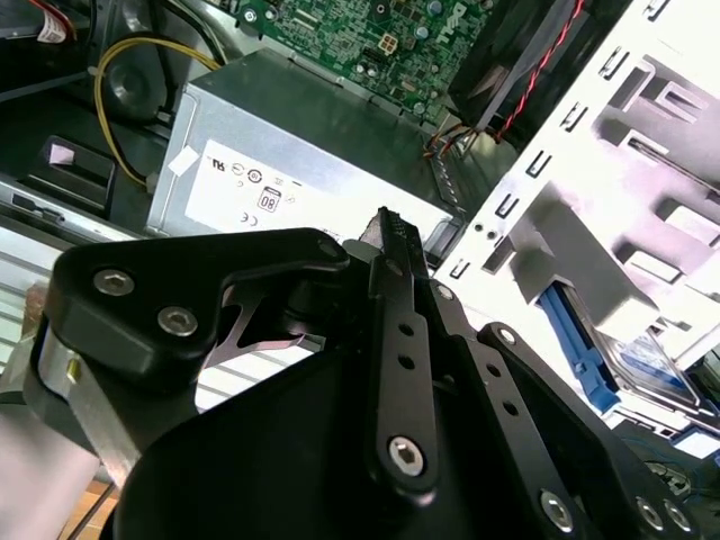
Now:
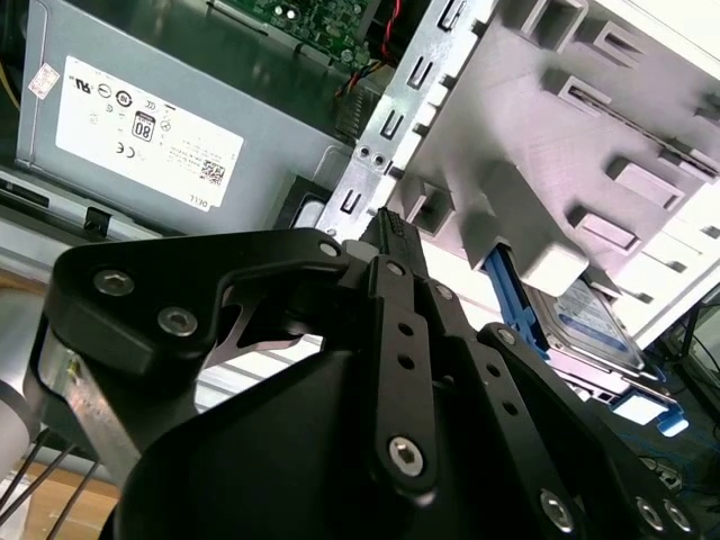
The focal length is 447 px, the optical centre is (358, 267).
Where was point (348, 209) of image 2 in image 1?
[456, 275]
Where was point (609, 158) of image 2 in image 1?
[659, 200]
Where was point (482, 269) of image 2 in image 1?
[537, 304]
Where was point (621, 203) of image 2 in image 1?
[668, 240]
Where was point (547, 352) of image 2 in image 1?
[616, 394]
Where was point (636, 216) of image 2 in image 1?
[681, 253]
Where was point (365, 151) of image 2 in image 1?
[478, 227]
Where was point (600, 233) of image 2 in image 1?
[647, 268]
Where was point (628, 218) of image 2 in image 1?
[674, 255]
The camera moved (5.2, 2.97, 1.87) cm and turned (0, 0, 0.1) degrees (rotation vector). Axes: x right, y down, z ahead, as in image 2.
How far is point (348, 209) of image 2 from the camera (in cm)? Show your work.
Match in image 1: (456, 275)
Lens distortion: small
With the camera's turn undone = (456, 275) rotated by (0, 0, -0.1) degrees = (456, 275)
Parallax in x = 456 − 348 = 108 px
Pixels from centre = 456 − 358 = 98 px
Depth = (focal length × move right − pixels from centre × move ahead) ÷ parallax = (447 × 5.2 − 98 × 1.87) ÷ 108 = (2324.4 − 183.26) ÷ 108 = 2141.14 ÷ 108 = 19.8 cm
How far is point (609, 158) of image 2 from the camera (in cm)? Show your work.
Match in image 1: (659, 200)
Lens distortion: small
With the camera's turn undone = (659, 200) rotated by (0, 0, -0.1) degrees = (659, 199)
Parallax in x = 659 − 609 = 50 px
Pixels from centre = 659 − 358 = 301 px
Depth = (focal length × move right − pixels from centre × move ahead) ÷ parallax = (447 × 5.2 − 301 × 1.87) ÷ 50 = (2324.4 − 562.87) ÷ 50 = 1761.53 ÷ 50 = 35.2 cm
